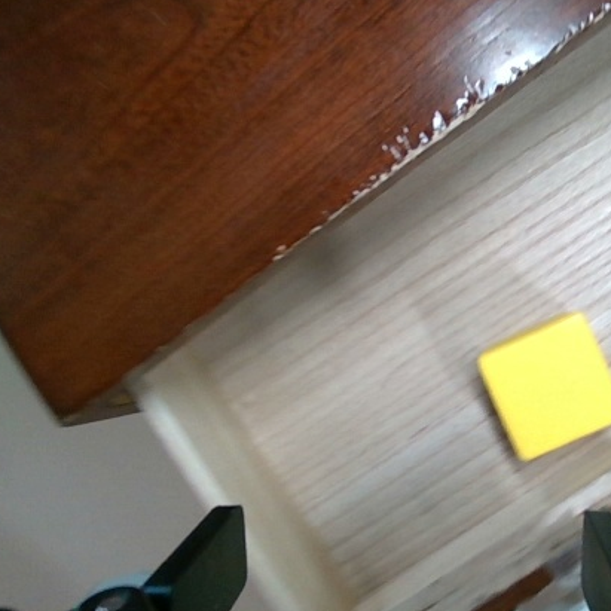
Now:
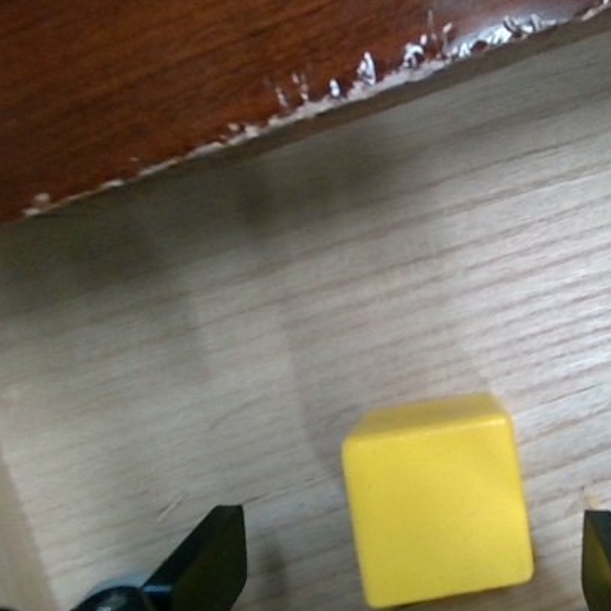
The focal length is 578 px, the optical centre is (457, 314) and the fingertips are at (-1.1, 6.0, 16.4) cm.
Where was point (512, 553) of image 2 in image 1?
[607, 403]
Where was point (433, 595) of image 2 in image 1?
[562, 442]
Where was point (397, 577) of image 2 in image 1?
[536, 438]
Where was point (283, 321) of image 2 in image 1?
[411, 301]
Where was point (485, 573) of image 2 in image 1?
[593, 419]
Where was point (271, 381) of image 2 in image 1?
[413, 344]
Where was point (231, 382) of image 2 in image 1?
[387, 353]
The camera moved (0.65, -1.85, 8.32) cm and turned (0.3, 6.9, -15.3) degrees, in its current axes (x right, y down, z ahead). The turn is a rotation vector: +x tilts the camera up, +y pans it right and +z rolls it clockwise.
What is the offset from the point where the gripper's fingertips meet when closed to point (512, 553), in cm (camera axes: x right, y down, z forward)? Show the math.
In image 1: (607, 403)
Lens distortion: small
Corrected for the turn = (607, 403) rotated by (-0.3, -6.9, 15.3) degrees = (507, 431)
Shift in y = 431 − 553 = -122 px
Pixels from centre = 431 − 314 = 117 px
Depth = (focal length × move down − pixels from centre × move ahead) ÷ shift = (578 × (-1.85) − 117 × 8.32) ÷ (-122) = (-1069.3 − 973.44) ÷ (-122) = -2042.74 ÷ (-122) = 16.7 cm
Right of the camera = (x − centre x) × depth ÷ focal length = (512 − 457) × 16.7 ÷ 578 = 1.6 cm
Down from the camera = (y − centre y) × depth ÷ focal length = (553 − 314) × 16.7 ÷ 578 = 6.9 cm
Offset = (right, down, depth) − fingertips = (1.6, 6.9, 16.7) − (-1.1, 6.0, 16.4) = (2.7, 0.9, 0.3) cm
Between the fingers? maybe
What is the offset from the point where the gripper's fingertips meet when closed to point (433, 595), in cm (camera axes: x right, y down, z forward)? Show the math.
In image 1: (562, 442)
Lens distortion: small
Corrected for the turn = (562, 442) rotated by (-0.3, -6.9, 15.3) degrees = (455, 458)
Shift in y = 458 − 595 = -137 px
Pixels from centre = 458 − 314 = 144 px
Depth = (focal length × move down − pixels from centre × move ahead) ÷ shift = (578 × (-1.85) − 144 × 8.32) ÷ (-137) = (-1069.3 − 1198.08) ÷ (-137) = -2267.38 ÷ (-137) = 16.6 cm
Right of the camera = (x − centre x) × depth ÷ focal length = (433 − 457) × 16.6 ÷ 578 = -0.7 cm
Down from the camera = (y − centre y) × depth ÷ focal length = (595 − 314) × 16.6 ÷ 578 = 8.1 cm
Offset = (right, down, depth) − fingertips = (-0.7, 8.1, 16.6) − (-1.1, 6.0, 16.4) = (0.4, 2.1, 0.2) cm
Between the fingers? no
